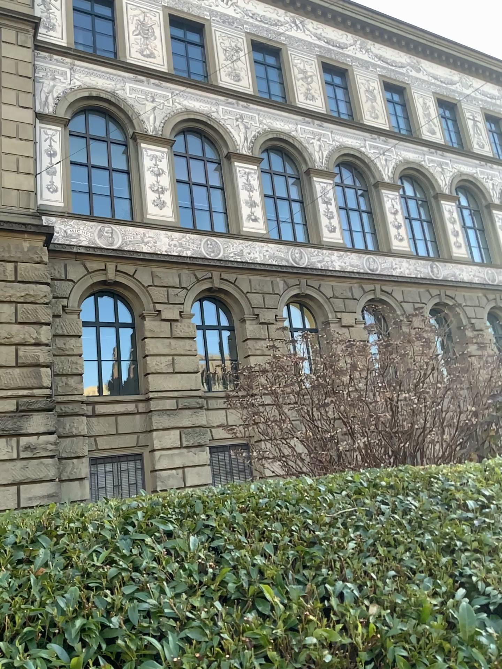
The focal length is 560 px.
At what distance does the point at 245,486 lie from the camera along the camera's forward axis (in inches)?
89.3

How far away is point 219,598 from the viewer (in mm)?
1435

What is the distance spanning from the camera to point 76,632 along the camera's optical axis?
4.12 ft

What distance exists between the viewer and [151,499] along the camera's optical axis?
81.9 inches

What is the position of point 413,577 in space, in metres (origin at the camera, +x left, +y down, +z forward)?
(-0.47, 0.72, 1.61)

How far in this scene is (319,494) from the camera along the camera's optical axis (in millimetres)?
2174

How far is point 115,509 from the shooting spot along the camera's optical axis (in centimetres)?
187

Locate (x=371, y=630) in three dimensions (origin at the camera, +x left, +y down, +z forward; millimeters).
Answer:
(-301, 749, 1374)

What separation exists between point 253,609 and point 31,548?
0.63m

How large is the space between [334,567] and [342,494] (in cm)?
55

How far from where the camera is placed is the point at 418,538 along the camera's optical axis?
1.84 meters

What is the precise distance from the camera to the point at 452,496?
2193mm

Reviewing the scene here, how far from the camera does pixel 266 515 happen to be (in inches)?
75.8

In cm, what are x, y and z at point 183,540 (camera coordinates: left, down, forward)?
(20, 65, 168)
